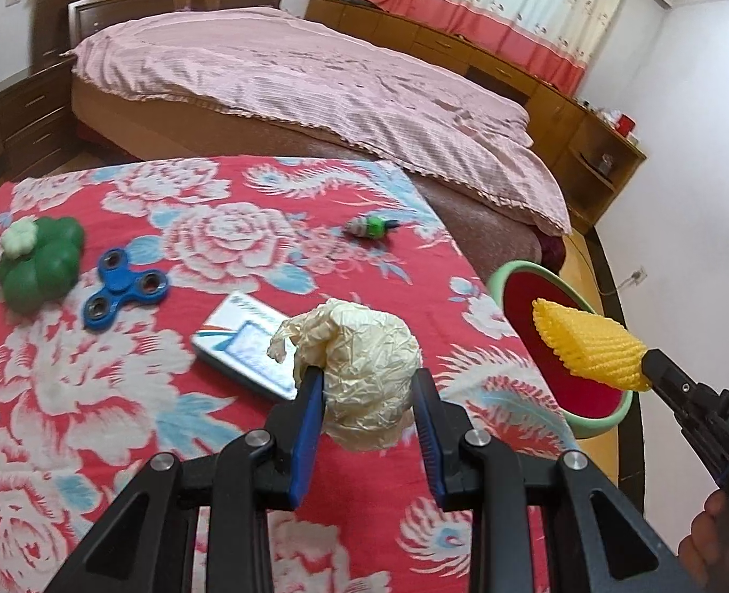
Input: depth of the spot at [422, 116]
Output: 796 millimetres.
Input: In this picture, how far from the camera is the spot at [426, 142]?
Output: Its depth is about 665 millimetres.
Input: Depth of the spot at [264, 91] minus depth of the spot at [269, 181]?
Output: It's 366 millimetres deeper.
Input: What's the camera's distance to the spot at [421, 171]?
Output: About 647 millimetres.
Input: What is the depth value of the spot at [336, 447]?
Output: I'd estimate 178 millimetres.
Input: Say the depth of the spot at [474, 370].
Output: About 243 millimetres from the camera.
